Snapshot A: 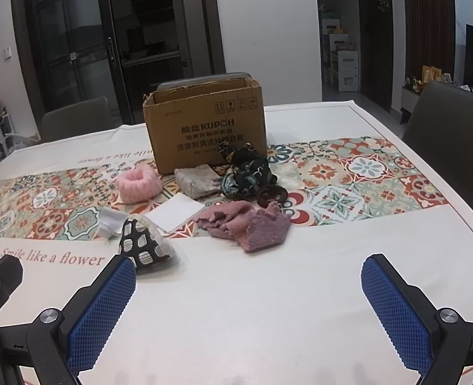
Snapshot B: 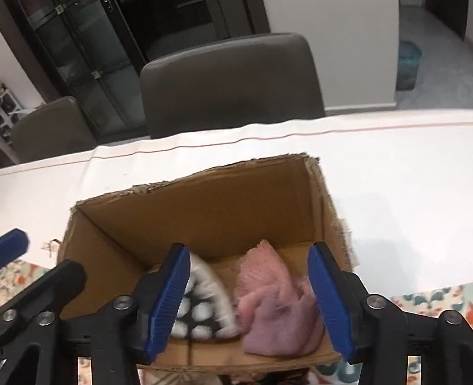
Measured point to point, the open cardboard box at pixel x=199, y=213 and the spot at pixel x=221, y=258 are 97 millimetres apart.
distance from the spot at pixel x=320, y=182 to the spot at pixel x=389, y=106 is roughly 1408 millimetres
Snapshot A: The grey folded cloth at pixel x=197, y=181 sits 494 millimetres from the camera.
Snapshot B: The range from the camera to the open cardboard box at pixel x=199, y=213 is 256 millimetres.
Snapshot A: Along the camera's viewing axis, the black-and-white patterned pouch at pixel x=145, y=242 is 342 millimetres out.
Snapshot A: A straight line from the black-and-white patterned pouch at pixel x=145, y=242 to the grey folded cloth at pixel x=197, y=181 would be 180 millimetres long.
